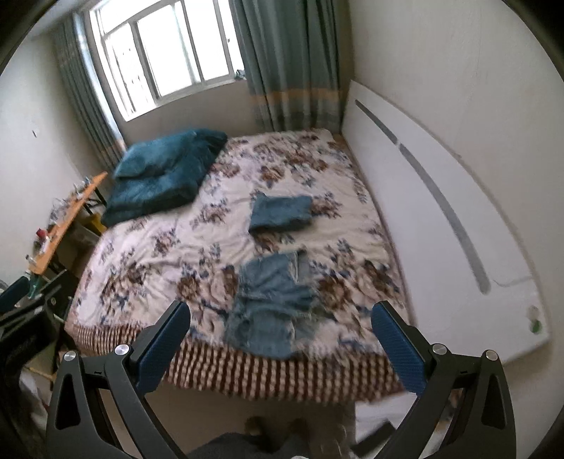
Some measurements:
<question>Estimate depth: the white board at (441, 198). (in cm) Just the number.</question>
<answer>59.6</answer>
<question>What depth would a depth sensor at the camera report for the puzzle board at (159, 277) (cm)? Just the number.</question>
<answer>puzzle board not found</answer>
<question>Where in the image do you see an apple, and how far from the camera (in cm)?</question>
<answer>not in this picture</answer>
